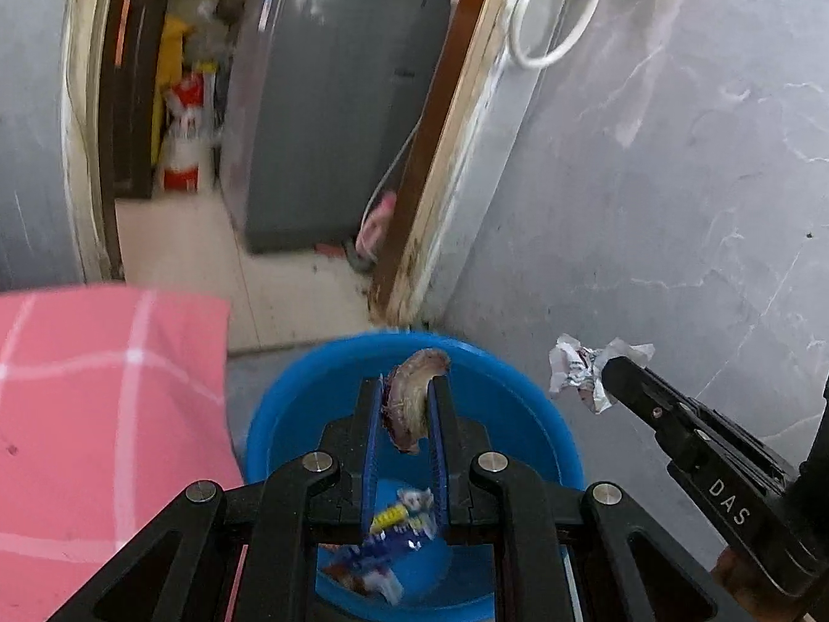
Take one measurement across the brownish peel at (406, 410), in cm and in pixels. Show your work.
Actual size: about 3.3 cm
Edges: (395, 446), (426, 349)
Size in the image = sqrt((426 - 395)^2 + (446 - 349)^2) = 102 px
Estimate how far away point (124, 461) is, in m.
0.12
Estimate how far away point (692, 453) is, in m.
0.09
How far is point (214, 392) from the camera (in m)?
0.19
